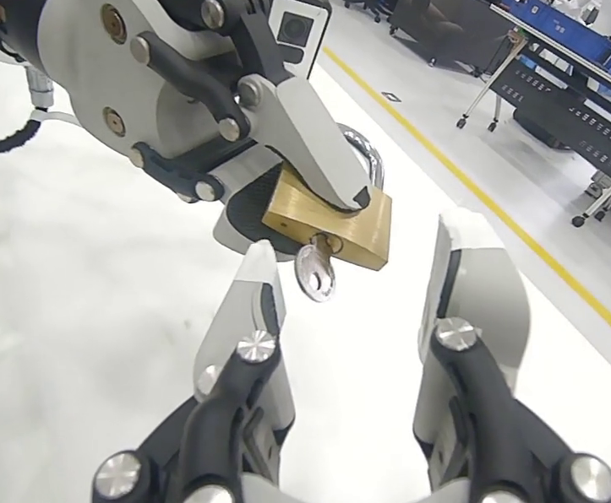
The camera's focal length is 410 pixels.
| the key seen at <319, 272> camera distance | 12.7 centimeters |
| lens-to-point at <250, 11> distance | 12.4 centimeters |
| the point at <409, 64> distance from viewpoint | 353.9 centimeters |
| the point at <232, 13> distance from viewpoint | 11.8 centimeters |
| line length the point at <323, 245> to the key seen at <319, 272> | 0.9 centimeters |
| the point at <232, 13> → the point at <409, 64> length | 391.4 centimeters |
